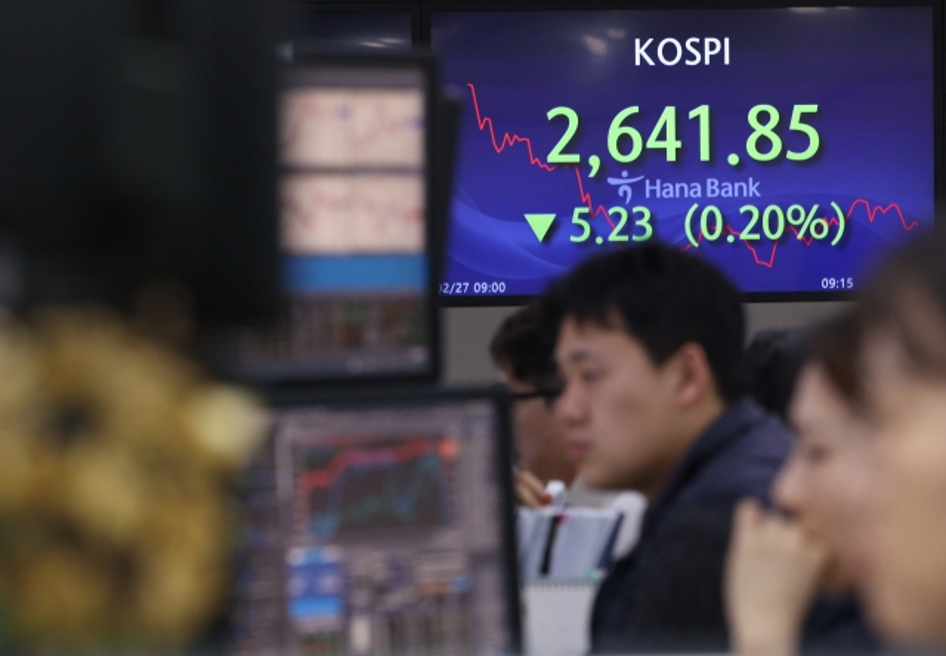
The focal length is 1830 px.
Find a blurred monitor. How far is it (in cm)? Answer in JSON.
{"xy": [354, 223], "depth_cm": 198.2}
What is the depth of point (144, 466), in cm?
163.2
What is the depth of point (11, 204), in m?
1.65
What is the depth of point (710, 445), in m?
2.28
